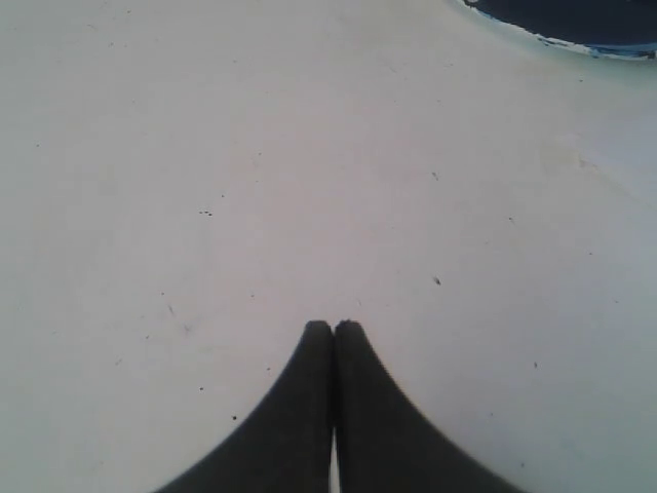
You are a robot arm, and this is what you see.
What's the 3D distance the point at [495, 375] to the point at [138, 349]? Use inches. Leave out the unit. 6.5
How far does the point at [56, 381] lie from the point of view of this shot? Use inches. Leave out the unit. 9.5
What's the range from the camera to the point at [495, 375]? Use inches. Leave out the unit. 8.5
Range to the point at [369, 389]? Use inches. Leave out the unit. 3.4
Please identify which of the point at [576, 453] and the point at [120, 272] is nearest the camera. point at [576, 453]
